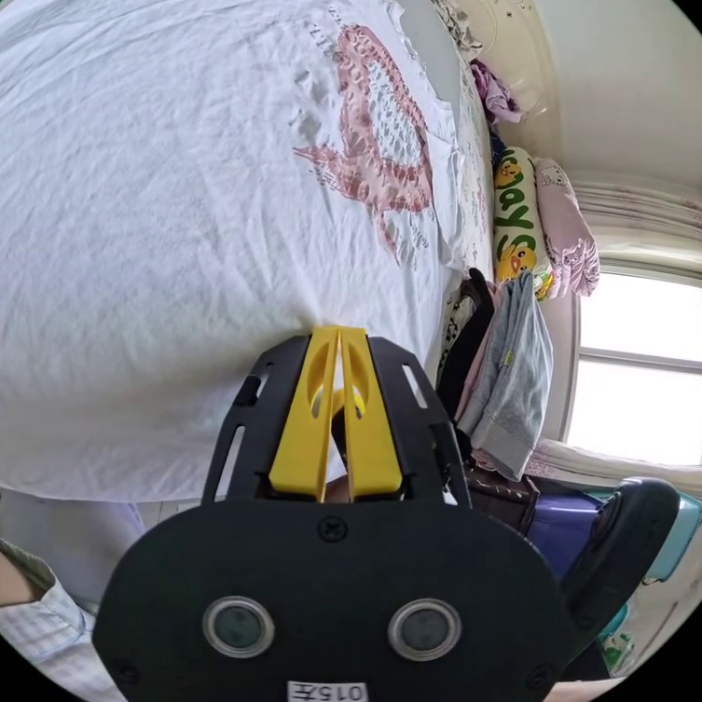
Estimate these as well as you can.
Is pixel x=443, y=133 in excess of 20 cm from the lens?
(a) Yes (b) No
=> (a)
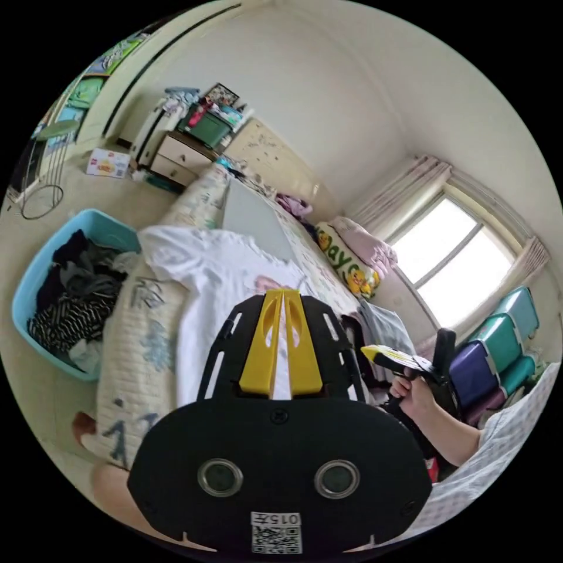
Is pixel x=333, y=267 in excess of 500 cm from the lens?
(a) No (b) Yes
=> (a)
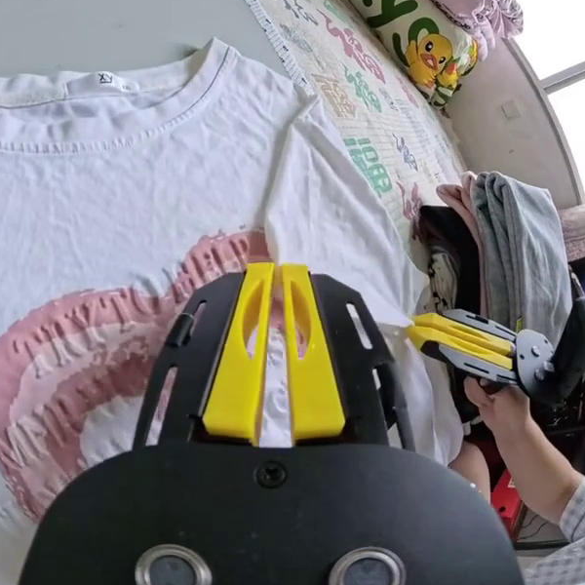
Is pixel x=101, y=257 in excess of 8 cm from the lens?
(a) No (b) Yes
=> (b)
